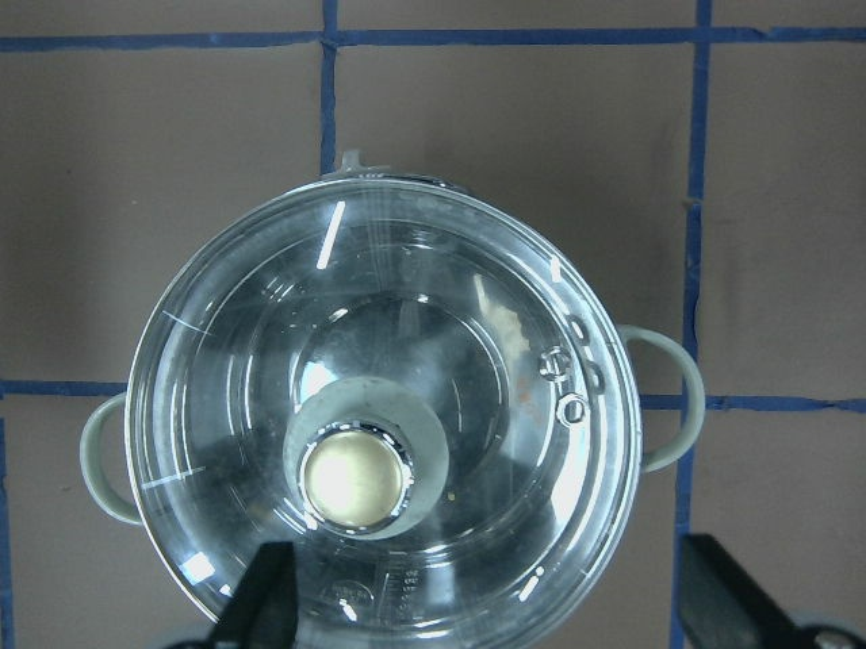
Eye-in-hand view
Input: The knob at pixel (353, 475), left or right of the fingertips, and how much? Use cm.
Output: Left 4.3 centimetres
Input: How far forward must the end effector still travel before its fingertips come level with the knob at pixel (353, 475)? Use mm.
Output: About 74 millimetres
